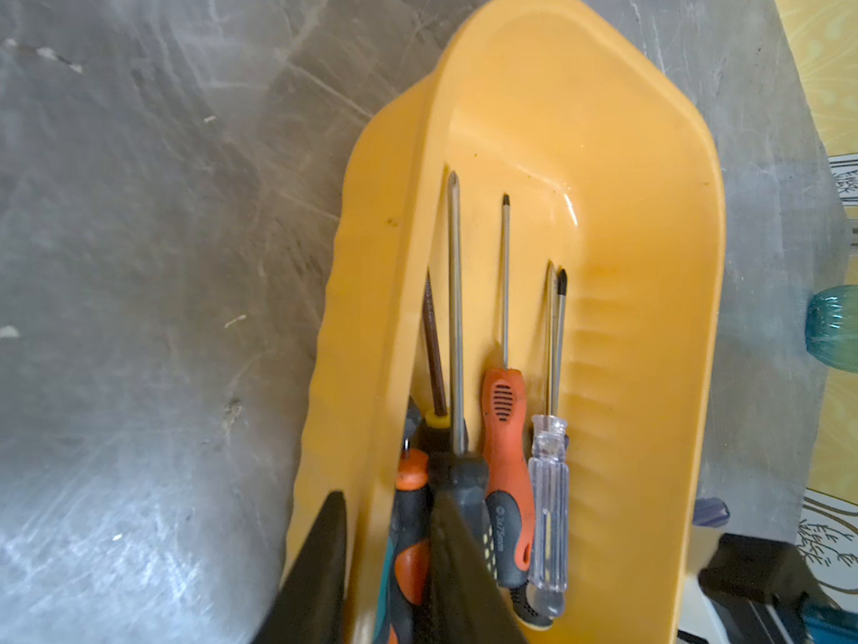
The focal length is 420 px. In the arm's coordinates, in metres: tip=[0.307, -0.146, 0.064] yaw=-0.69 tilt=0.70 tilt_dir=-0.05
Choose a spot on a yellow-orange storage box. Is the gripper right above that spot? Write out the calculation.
Yellow-orange storage box: at (591, 142)
Going straight down, the gripper lands at: (312, 448)
Gap right in the image ≈ 0.132 m
Gap up in the image ≈ 0.100 m
Image right, in the arm's axes = (cos(yaw), sin(yaw)) = (cos(-0.69), sin(-0.69)) = (0.771, -0.637)
Image up, in the arm's axes = (-sin(yaw), cos(yaw)) = (0.637, 0.771)
Move = gap right × image right + gap up × image up = 0.132 × (0.771, -0.637) + 0.100 × (0.637, 0.771) = (0.165, -0.007) m
Target = tip + move = (0.307, -0.146) + (0.165, -0.007) = (0.472, -0.153) m
Distance to move = √(0.165² + (-0.007)²) = 0.165 m
Lined up (within 0.02 m)? 0.165 ≥ 0.02, so no
